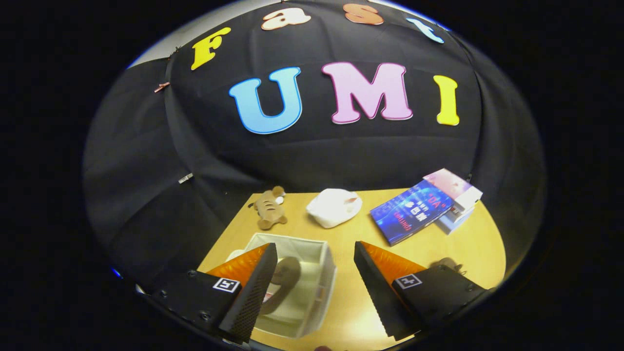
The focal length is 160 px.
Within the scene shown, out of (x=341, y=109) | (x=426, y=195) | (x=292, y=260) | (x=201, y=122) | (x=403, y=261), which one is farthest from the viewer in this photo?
(x=201, y=122)

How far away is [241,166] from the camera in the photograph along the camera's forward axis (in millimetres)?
791

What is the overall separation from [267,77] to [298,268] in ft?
2.626

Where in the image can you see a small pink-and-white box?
(456, 192)

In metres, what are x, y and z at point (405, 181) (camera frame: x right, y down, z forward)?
(0.451, -0.004, 0.713)

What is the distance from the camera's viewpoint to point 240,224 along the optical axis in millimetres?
642

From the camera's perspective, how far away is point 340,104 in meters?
0.552

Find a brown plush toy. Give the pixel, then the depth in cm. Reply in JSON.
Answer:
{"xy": [269, 208], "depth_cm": 59.9}

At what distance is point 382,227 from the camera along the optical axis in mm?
449

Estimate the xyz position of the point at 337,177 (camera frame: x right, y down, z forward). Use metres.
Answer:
(0.102, -0.022, 0.743)

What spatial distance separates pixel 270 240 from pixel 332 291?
8.93 inches

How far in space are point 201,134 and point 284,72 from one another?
1.914 feet

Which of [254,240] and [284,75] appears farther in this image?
[284,75]

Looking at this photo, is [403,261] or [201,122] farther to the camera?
[201,122]

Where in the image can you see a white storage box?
[319, 258]

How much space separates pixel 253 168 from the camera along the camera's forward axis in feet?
2.571

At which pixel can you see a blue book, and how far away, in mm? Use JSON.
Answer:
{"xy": [412, 210], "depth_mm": 444}

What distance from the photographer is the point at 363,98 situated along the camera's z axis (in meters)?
0.526

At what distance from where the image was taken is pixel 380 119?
0.568 m

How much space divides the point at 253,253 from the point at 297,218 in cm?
50.7

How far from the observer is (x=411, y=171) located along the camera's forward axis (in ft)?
2.245

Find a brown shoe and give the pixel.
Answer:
(283,275)
